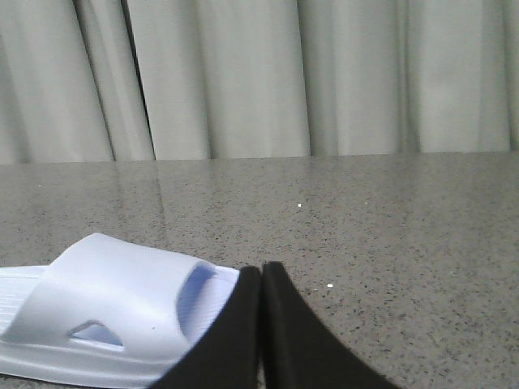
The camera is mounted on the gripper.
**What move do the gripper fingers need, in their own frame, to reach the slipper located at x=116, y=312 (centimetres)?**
Travel 7.8 centimetres left, 6.8 centimetres down and 8.0 centimetres forward.

